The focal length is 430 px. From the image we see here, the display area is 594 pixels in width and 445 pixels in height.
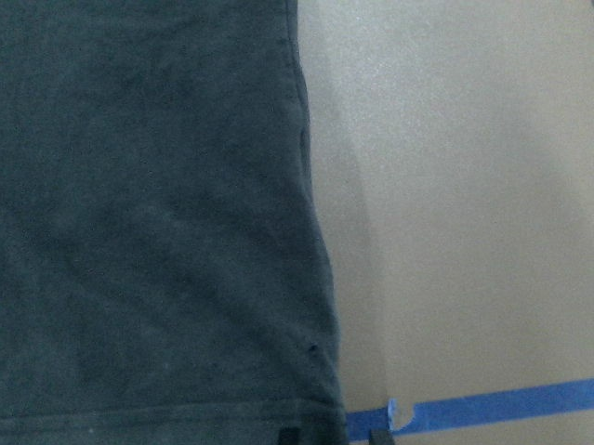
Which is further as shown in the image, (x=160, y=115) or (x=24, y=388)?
(x=160, y=115)

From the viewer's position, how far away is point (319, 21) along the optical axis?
21.0cm

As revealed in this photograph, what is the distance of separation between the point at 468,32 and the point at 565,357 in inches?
5.73

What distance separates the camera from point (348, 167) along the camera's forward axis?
0.610 ft

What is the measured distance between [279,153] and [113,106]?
3.42 inches

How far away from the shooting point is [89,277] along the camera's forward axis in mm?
176

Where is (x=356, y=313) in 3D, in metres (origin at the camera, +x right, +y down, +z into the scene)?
(0.023, 0.036, 0.168)

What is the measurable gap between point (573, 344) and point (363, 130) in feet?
0.38

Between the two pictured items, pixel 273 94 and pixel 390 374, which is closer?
pixel 390 374

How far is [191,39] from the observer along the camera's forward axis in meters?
0.21

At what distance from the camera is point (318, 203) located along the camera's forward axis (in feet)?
0.60

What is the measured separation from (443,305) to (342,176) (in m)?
0.07

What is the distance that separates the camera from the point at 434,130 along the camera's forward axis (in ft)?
0.61

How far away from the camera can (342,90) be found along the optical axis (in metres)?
0.20

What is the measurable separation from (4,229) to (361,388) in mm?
164

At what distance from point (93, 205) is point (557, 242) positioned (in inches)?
7.54

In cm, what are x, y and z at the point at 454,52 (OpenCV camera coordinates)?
(7.2, -7.8, 19.8)

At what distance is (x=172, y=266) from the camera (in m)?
0.17

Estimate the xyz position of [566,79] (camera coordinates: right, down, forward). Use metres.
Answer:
(0.119, -0.063, 0.189)

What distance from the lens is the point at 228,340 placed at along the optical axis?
0.531 feet
